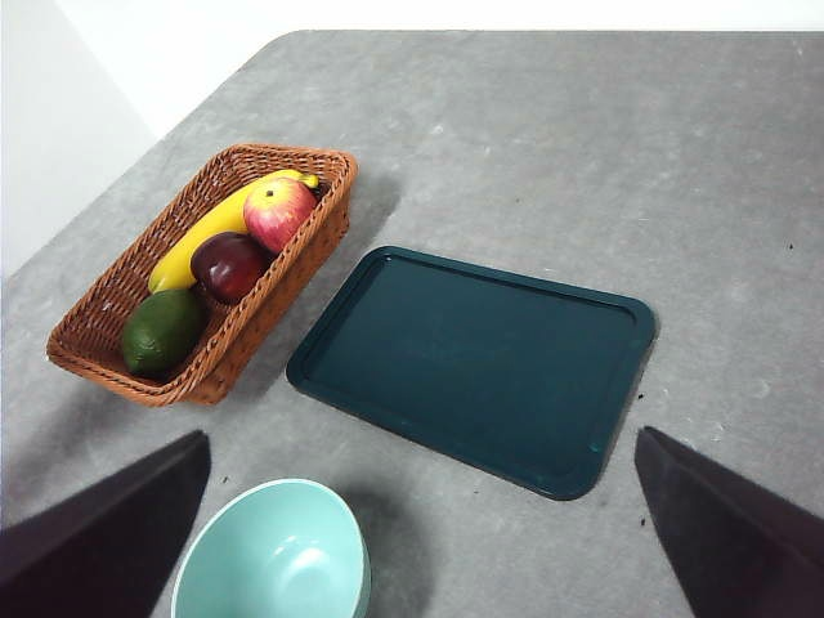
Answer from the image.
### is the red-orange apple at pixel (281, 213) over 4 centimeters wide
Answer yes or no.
yes

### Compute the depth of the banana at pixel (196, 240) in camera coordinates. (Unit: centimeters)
57.0

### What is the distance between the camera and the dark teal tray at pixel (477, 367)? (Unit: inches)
17.5

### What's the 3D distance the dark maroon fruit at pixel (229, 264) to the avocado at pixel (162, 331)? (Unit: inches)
3.1

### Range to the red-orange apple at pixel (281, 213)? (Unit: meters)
0.530

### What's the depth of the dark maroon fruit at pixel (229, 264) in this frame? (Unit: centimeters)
51.6

